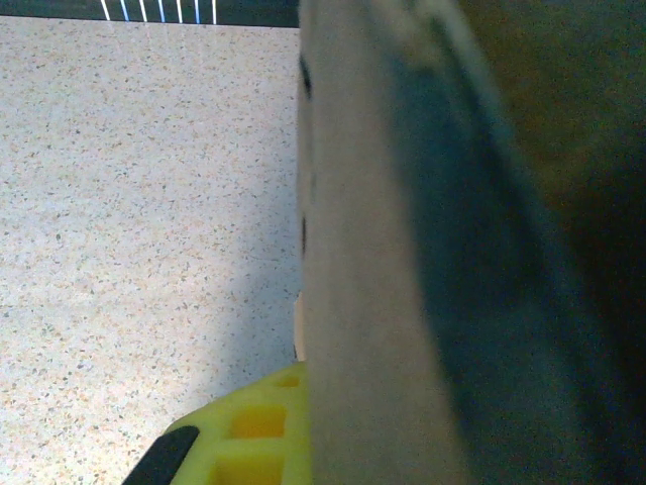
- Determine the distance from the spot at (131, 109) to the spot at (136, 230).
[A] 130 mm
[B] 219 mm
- A
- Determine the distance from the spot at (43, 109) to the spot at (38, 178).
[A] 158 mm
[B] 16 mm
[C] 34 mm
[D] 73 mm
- D
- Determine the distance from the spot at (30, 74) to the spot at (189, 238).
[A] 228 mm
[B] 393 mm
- A
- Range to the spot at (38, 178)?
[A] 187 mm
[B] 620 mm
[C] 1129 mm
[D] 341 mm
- D
